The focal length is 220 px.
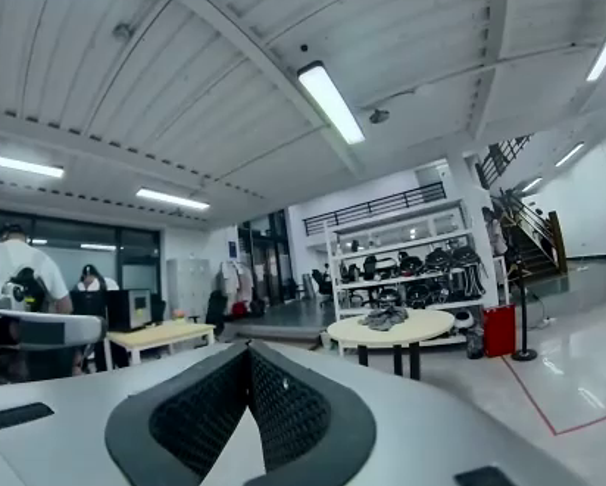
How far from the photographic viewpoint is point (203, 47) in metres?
1.180

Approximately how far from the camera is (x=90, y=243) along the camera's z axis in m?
2.988

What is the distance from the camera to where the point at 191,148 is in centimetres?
231.6

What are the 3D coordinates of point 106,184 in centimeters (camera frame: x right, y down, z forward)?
(-298.1, -91.4, 249.8)

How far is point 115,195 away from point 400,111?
4.488 m

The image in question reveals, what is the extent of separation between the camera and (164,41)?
39.68 inches

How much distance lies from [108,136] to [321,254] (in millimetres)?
9133

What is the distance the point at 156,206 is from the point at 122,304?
8.641ft

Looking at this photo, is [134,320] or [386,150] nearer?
[134,320]

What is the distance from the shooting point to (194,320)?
12.453 feet

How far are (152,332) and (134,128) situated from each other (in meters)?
2.211

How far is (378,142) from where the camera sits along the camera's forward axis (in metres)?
3.063

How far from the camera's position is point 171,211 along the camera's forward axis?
4142mm

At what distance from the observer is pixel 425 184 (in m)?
7.823

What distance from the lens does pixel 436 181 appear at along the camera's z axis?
7.686 meters

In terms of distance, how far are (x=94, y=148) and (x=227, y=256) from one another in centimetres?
436.3

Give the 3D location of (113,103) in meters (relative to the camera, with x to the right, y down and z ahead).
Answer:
(-1.614, -1.275, 1.302)

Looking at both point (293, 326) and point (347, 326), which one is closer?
point (347, 326)

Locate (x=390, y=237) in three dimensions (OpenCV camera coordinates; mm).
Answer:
(3309, -181, 8477)

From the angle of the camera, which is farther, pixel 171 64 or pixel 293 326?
pixel 293 326

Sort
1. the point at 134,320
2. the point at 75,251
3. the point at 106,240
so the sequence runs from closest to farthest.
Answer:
the point at 134,320
the point at 75,251
the point at 106,240

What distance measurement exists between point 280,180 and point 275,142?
1145 mm

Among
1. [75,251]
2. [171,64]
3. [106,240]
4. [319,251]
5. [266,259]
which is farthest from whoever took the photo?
[319,251]
